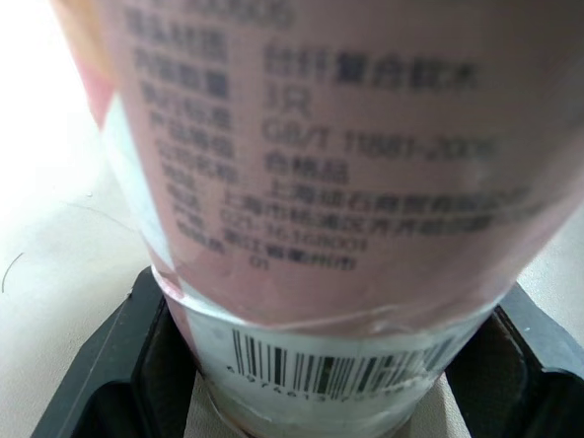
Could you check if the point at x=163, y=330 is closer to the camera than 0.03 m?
Nope
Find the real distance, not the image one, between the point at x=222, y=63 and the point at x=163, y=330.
Approximately 45 mm.
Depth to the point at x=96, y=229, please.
114 mm, roughly.
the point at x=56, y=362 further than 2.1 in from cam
Yep
